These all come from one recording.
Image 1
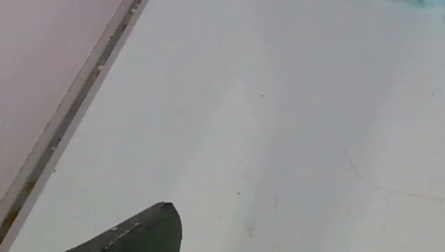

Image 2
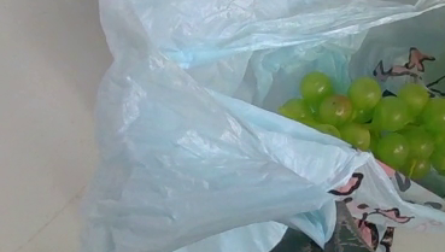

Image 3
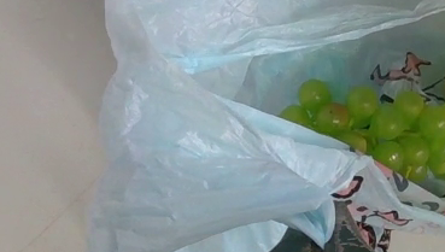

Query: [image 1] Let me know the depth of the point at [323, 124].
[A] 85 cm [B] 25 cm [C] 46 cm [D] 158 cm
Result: C
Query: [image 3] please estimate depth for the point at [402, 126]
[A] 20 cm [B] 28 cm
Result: B
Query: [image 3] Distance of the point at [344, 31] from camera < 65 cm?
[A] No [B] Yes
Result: B
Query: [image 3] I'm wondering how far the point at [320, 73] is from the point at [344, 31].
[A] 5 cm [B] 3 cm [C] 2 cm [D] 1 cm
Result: A
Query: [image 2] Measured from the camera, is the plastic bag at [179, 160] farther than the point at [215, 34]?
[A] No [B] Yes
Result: A
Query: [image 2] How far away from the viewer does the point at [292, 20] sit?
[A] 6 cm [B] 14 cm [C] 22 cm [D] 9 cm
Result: C
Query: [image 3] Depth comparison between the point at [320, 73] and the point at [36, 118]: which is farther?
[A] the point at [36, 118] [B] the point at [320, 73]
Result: A
